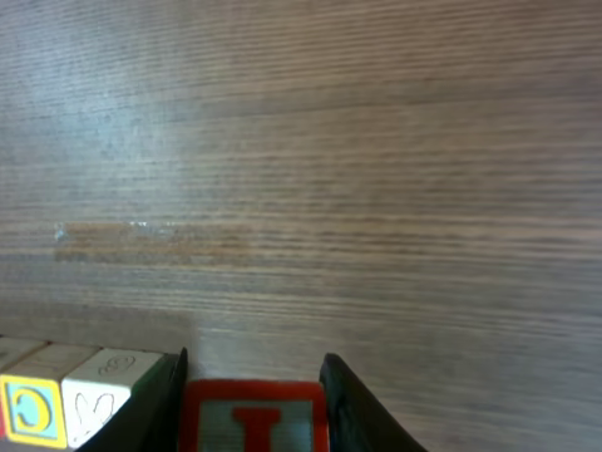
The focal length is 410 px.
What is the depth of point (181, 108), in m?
0.158
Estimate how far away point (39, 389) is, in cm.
15.7
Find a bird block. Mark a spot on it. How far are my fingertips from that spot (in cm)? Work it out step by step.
Where the fingertips would meet: at (253, 374), depth ~ 9.5 cm
Bird block: at (251, 416), depth ~ 7.4 cm
Forward = object depth - fingertip depth = 7.4 - 9.5 = -2.1 cm
Right of the fingertips ~ 0.0 cm
Down from the fingertips ~ 0.0 cm
Straight-line distance = sqrt(forward**2 + right**2 + down**2) = sqrt((-2.1)**2 + 0.0**2 + 0.0**2) = 2.1 cm
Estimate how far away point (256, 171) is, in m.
0.153
